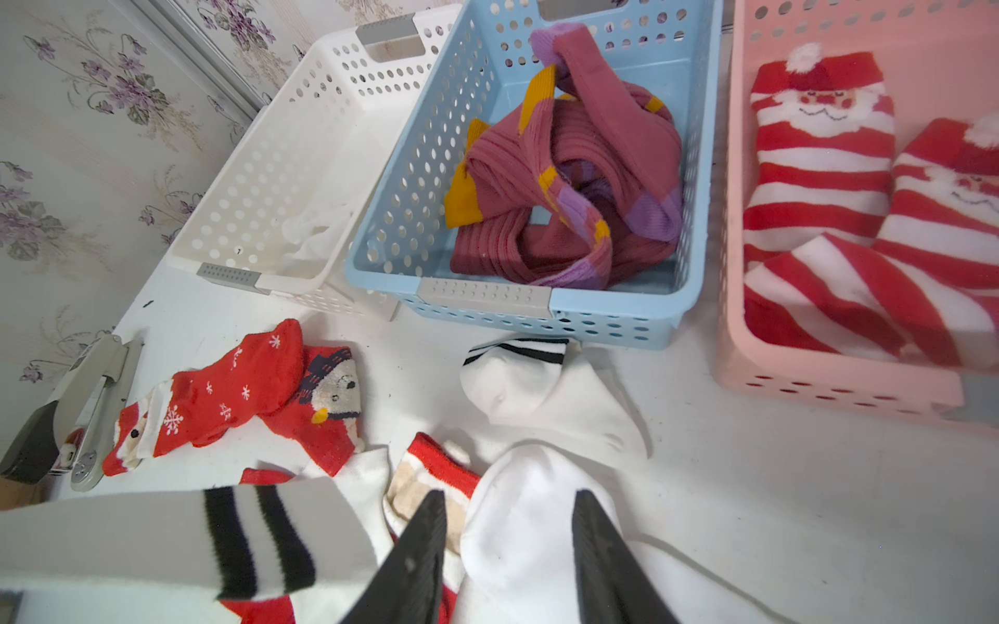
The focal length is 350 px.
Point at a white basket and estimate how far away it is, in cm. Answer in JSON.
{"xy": [307, 161], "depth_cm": 41.6}
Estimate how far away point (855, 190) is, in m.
0.215
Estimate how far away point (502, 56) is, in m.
0.364
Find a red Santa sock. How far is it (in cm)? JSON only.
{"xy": [823, 109], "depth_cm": 23.7}
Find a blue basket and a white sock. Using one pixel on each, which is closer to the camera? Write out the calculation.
Blue basket: pixel (657, 37), depth ≈ 31.5 cm
White sock: pixel (553, 395), depth ≈ 21.2 cm
Comparison: 21.2 < 31.5
Closer to the camera: white sock
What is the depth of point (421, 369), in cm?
28.0
